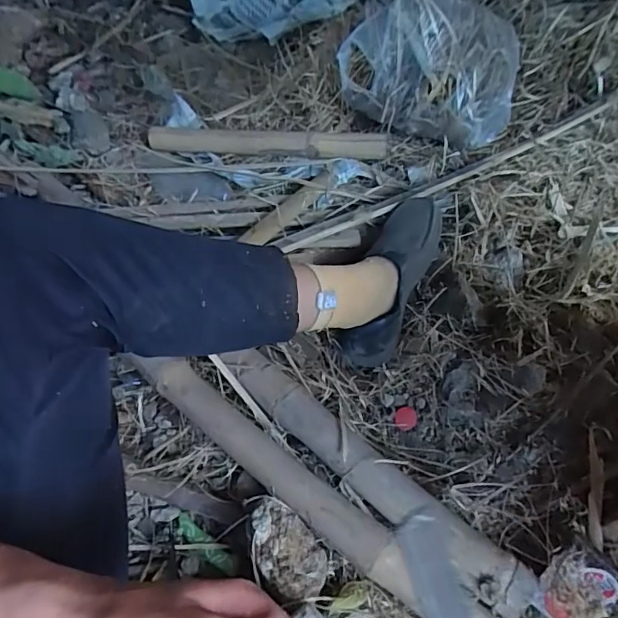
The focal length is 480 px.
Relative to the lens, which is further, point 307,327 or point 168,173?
point 168,173

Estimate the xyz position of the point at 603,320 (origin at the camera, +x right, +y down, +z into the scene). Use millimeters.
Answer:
(423, 16, 667)

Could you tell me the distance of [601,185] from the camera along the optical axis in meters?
0.773

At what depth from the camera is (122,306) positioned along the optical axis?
415 millimetres

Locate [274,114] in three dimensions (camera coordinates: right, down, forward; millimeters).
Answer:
(-68, -383, 962)

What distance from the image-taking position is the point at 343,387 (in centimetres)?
63.6

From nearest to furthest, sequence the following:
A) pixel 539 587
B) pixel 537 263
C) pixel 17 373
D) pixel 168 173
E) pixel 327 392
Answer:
pixel 17 373, pixel 539 587, pixel 327 392, pixel 537 263, pixel 168 173

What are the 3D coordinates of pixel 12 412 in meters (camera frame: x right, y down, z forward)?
(-0.197, 0.070, 0.328)

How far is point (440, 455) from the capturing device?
60.3cm

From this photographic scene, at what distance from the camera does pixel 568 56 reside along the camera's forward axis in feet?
2.900

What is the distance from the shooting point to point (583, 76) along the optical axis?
0.870m

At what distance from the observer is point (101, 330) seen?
39.0cm

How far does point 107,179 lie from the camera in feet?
2.730

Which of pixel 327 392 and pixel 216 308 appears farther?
pixel 327 392

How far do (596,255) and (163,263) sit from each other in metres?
0.627

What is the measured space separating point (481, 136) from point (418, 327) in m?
0.381

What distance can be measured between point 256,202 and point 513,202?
409 mm

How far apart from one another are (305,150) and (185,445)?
55.1 cm

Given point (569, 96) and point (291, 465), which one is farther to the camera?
point (569, 96)

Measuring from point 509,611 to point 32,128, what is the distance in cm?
105.7

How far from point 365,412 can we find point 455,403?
12.0cm

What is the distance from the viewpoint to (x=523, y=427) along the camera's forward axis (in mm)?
607

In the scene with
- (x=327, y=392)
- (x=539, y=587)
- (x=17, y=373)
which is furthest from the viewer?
(x=327, y=392)
